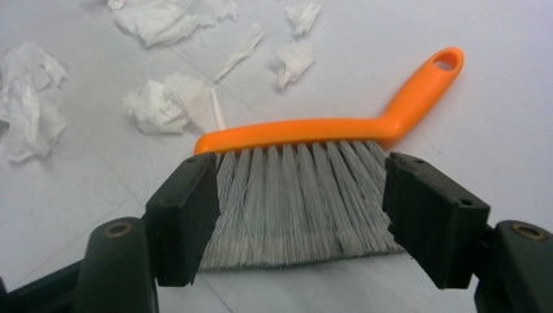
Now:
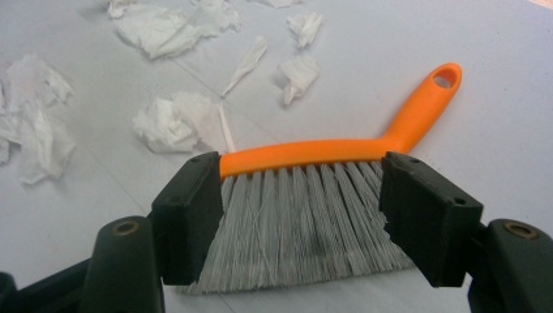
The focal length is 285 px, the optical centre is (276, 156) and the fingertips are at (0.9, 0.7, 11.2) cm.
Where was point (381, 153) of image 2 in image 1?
[377, 132]
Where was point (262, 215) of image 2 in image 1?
[249, 192]
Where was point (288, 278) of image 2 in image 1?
[274, 256]
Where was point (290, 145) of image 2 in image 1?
[281, 123]
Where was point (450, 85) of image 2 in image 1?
[452, 68]
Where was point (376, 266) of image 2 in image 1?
[369, 246]
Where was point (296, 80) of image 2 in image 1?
[292, 65]
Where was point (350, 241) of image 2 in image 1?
[341, 221]
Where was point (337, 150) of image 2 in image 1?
[330, 129]
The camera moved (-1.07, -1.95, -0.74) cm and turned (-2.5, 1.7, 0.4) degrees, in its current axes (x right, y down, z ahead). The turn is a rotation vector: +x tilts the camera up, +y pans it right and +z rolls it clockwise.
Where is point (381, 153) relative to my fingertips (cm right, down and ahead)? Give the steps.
In image 1: (377, 132)
Lens distortion: small
Corrected for the turn = (377, 132) rotated by (2.5, -1.7, -0.4) degrees = (368, 119)
Disparity in y = 119 − 153 = -34 px
Pixels from centre = 119 − 156 = -37 px
Depth = (focal length × move down − pixels from centre × move ahead) ÷ disparity = (285 × (-1.95) − (-37) × (-0.74)) ÷ (-34) = (-555.75 − 27.38) ÷ (-34) = -583.13 ÷ (-34) = 17.2 cm
Right of the camera = (x − centre x) × depth ÷ focal length = (381 − 276) × 17.2 ÷ 285 = 6.3 cm
Down from the camera = (y − centre y) × depth ÷ focal length = (153 − 156) × 17.2 ÷ 285 = -0.2 cm
Offset = (right, down, depth) − fingertips = (6.3, -0.2, 17.2) − (0.9, 0.7, 11.2) = (5.4, -0.9, 6.0) cm
Would the fingertips close on that exact spot? no
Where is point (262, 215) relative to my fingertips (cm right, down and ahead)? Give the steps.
In image 1: (249, 192)
Lens distortion: small
Corrected for the turn = (249, 192) rotated by (2.5, -1.7, -0.4) degrees = (241, 180)
Disparity in y = 180 − 215 = -35 px
Pixels from centre = 180 − 156 = 24 px
Depth = (focal length × move down − pixels from centre × move ahead) ÷ disparity = (285 × (-1.95) − 24 × (-0.74)) ÷ (-35) = (-555.75 − (-17.76)) ÷ (-35) = -537.99 ÷ (-35) = 15.4 cm
Right of the camera = (x − centre x) × depth ÷ focal length = (262 − 276) × 15.4 ÷ 285 = -0.8 cm
Down from the camera = (y − centre y) × depth ÷ focal length = (215 − 156) × 15.4 ÷ 285 = 3.2 cm
Offset = (right, down, depth) − fingertips = (-0.8, 3.2, 15.4) − (0.9, 0.7, 11.2) = (-1.7, 2.5, 4.2) cm
Would the fingertips close on that exact spot? no
